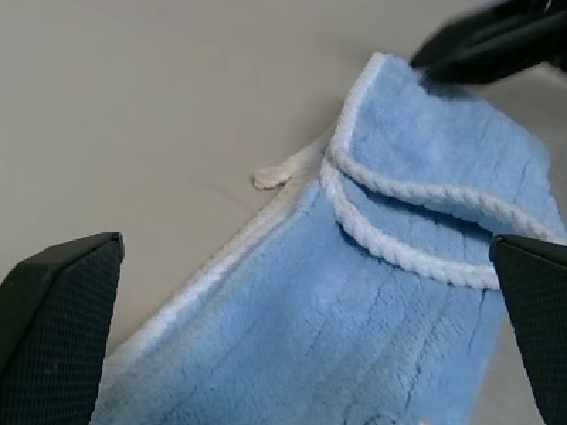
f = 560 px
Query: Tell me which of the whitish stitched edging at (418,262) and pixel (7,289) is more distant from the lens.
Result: The whitish stitched edging at (418,262) is deeper.
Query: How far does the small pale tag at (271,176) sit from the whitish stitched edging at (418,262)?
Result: Around 7.5 cm.
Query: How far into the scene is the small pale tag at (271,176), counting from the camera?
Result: Estimated at 24.7 cm.
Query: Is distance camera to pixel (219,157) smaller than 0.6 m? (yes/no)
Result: Yes.
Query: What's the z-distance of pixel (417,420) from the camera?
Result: 16.2 cm from the camera.
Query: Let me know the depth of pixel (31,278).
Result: I'd estimate 7.3 cm.
